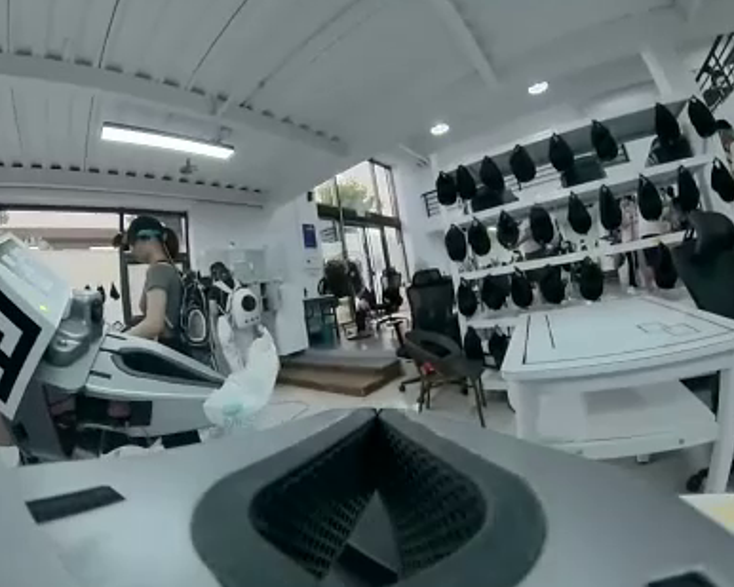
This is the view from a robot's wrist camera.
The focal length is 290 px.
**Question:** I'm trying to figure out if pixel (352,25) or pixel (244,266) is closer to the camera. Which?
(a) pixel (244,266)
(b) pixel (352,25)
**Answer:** (b) pixel (352,25)

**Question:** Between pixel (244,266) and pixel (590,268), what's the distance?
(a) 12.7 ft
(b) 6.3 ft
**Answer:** (a) 12.7 ft

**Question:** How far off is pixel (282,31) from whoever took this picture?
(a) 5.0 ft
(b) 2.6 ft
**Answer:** (a) 5.0 ft

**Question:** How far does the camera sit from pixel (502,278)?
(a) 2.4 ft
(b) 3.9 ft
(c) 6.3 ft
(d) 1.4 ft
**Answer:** (c) 6.3 ft

